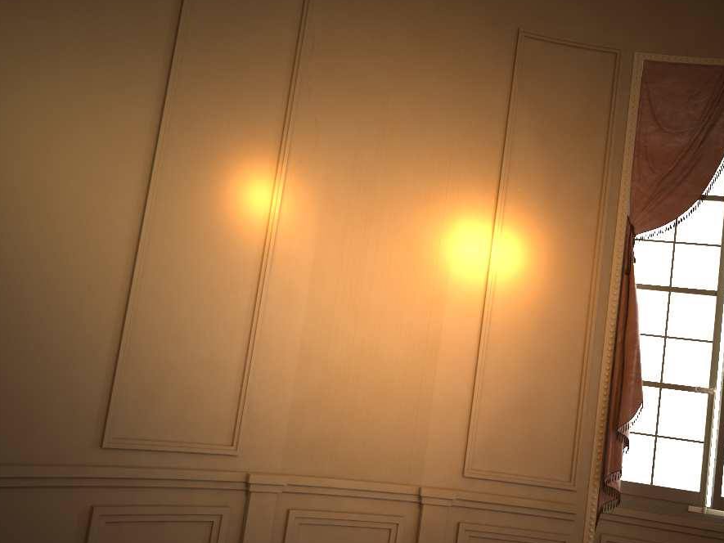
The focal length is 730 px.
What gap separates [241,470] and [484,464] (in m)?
1.43

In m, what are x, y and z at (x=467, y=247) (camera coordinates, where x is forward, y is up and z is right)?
(4.39, 0.15, 0.64)

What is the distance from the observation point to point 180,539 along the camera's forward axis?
3.58 meters

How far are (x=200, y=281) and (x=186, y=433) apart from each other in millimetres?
762

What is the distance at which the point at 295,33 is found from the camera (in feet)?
13.5

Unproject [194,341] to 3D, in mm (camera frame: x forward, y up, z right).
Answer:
(3680, -352, -838)

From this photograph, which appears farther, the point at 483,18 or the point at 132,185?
the point at 483,18

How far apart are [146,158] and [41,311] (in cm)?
87

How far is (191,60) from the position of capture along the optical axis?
3.74m

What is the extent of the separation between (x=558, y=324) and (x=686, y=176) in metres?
1.23

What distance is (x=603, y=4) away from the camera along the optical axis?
15.5ft

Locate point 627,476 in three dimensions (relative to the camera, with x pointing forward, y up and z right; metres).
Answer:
(4.41, -1.29, 1.67)

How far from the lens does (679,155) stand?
4432mm

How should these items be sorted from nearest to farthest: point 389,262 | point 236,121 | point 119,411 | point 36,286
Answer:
point 36,286
point 119,411
point 236,121
point 389,262

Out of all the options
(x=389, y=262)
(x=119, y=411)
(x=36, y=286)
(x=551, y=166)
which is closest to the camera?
(x=36, y=286)

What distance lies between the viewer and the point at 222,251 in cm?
379

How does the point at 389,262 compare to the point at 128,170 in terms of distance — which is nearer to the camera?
the point at 128,170

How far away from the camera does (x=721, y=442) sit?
4.18 metres

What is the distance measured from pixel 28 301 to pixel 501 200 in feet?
8.77

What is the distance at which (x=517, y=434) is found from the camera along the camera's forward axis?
4.26 metres

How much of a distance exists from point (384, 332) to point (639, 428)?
1.77 m

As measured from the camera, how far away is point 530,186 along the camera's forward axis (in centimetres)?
450

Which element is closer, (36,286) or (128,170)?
(36,286)
